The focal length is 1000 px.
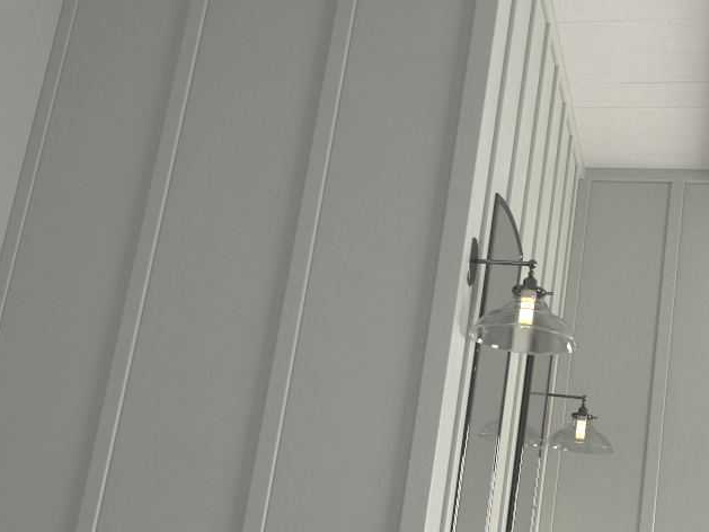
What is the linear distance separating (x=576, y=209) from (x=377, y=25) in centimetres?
180

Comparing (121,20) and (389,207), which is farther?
(121,20)

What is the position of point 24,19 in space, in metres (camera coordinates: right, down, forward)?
(-0.84, -0.62, 2.56)

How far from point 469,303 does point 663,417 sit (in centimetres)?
166

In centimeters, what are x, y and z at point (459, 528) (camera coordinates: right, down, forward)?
(24, 59, 221)

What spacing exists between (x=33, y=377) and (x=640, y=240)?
2416 mm

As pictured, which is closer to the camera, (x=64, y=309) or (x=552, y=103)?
(x=64, y=309)

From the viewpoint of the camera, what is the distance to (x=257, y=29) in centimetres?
249

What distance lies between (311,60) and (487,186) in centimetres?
52

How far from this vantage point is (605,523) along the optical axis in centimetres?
354

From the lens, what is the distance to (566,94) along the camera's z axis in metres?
3.39

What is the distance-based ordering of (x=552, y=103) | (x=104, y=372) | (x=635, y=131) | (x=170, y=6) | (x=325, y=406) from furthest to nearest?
(x=635, y=131)
(x=552, y=103)
(x=170, y=6)
(x=104, y=372)
(x=325, y=406)

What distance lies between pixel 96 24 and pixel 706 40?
176cm

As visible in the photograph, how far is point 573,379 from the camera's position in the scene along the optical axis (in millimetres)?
3745

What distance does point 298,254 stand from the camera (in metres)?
2.24

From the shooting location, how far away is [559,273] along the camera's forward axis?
3.65 metres

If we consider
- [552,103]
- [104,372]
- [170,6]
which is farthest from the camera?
[552,103]

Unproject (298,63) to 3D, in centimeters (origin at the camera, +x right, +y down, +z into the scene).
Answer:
(-14, -48, 242)

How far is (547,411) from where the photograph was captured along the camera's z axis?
11.7 feet

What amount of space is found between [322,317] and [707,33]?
5.19 feet

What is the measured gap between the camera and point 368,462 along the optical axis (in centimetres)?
204

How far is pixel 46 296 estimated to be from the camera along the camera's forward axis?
242 centimetres

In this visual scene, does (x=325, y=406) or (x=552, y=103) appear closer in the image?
(x=325, y=406)
